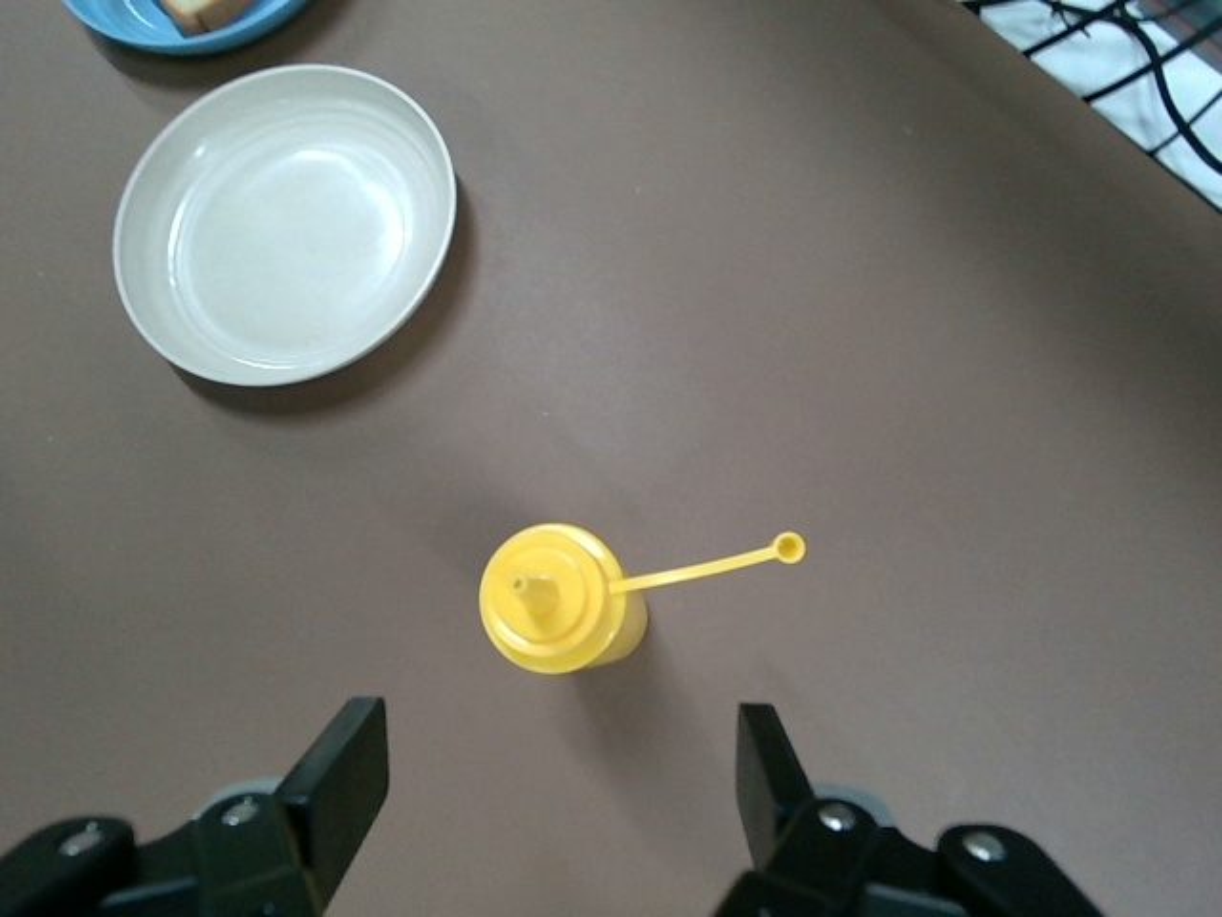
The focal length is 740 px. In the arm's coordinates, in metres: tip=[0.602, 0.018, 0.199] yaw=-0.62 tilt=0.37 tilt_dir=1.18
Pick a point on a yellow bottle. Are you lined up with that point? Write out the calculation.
Yellow bottle: pixel (562, 610)
Going straight down, the gripper lands at: (627, 684)
Offset right in the picture ≈ -0.009 m
Offset up in the picture ≈ 0.028 m
Picture right, in the arm's axes = (cos(yaw), sin(yaw)) = (cos(-0.62), sin(-0.62)) = (0.814, -0.581)
Picture up, in the arm's axes = (-sin(yaw), cos(yaw)) = (0.581, 0.814)
Move = offset right · picture right + offset up · picture up = -0.009 · (0.814, -0.581) + 0.028 · (0.581, 0.814) = (0.009, 0.028) m
Target = tip + move = (0.602, 0.018) + (0.009, 0.028) = (0.611, 0.046) m
Length of the move = √(0.009² + 0.028²) = 0.029 m
Lined up (within 0.02 m)? 0.029 ≥ 0.02, so no
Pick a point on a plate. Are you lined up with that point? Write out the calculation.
Plate: pixel (287, 218)
Going straight down, the gripper lands at: (627, 684)
Offset right in the picture ≈ -0.195 m
Offset up in the picture ≈ 0.263 m
Picture right, in the arm's axes = (cos(yaw), sin(yaw)) = (cos(-0.62), sin(-0.62)) = (0.814, -0.581)
Picture up, in the arm's axes = (-sin(yaw), cos(yaw)) = (0.581, 0.814)
Move = offset right · picture right + offset up · picture up = -0.195 · (0.814, -0.581) + 0.263 · (0.581, 0.814) = (-0.006, 0.327) m
Target = tip + move = (0.602, 0.018) + (-0.006, 0.327) = (0.596, 0.345) m
Length of the move = √((-0.006)² + 0.327²) = 0.327 m
Lined up (within 0.02 m)? 0.327 ≥ 0.02, so no
